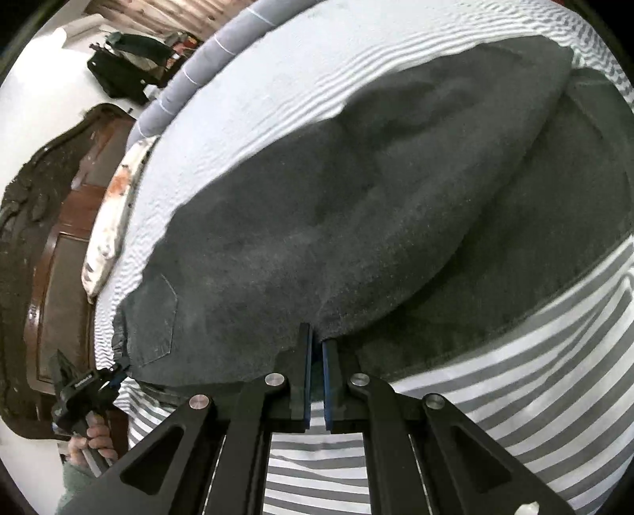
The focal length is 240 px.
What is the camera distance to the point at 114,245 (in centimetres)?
54.1

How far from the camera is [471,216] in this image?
11.4 cm

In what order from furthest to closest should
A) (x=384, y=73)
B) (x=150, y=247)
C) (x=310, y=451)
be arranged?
(x=150, y=247)
(x=384, y=73)
(x=310, y=451)

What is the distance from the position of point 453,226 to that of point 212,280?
0.630 ft

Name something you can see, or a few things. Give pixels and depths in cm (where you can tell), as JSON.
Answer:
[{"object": "pants", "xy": [356, 197], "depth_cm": 15.4}, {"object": "floral pillow", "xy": [115, 206], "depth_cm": 59.8}, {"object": "dark wooden headboard", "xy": [52, 237]}]

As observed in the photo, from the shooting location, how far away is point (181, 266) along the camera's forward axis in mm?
244

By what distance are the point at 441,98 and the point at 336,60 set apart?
201 millimetres

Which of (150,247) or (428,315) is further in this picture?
(150,247)

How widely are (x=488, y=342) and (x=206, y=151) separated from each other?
17.91 inches

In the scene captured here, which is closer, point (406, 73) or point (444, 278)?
point (444, 278)

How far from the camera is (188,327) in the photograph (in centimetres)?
21.6

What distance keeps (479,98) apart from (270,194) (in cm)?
18.7

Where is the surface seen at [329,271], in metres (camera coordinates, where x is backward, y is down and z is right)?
(-0.147, 0.002, 0.009)

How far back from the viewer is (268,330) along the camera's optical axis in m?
0.161

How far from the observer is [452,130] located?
12.6 centimetres

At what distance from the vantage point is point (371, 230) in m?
0.139

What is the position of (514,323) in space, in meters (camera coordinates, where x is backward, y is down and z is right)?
(-0.103, 0.031, 0.114)

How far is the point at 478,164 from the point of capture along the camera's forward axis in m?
0.110
